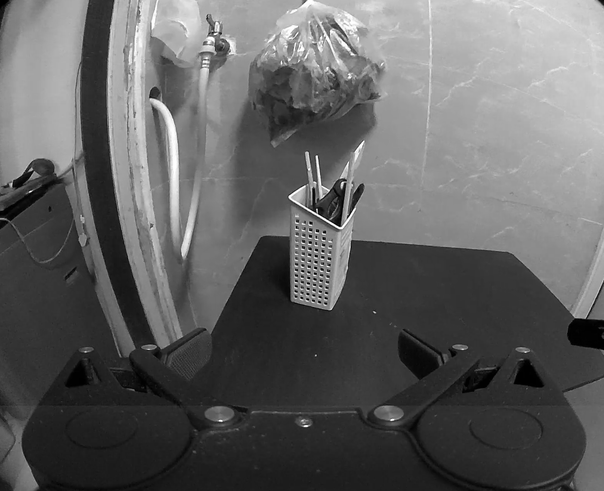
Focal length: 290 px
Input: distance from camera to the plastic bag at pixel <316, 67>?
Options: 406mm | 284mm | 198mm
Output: 406mm
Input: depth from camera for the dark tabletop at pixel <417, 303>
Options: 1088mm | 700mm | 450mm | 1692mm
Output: 450mm
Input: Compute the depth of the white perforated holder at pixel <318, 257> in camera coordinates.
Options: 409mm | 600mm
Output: 409mm
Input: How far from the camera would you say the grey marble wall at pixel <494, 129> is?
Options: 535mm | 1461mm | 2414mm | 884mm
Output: 535mm
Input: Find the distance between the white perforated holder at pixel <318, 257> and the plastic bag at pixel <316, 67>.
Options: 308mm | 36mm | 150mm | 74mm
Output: 308mm
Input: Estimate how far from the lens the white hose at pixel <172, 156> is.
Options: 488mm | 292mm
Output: 488mm
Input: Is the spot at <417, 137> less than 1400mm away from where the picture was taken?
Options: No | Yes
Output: Yes
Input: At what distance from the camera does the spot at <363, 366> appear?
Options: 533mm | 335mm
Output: 335mm
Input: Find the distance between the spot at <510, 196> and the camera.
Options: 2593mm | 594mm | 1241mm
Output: 594mm
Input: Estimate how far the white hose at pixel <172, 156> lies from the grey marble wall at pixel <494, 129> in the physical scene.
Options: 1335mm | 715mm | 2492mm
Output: 715mm
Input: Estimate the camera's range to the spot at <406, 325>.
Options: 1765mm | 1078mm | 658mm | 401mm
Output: 401mm
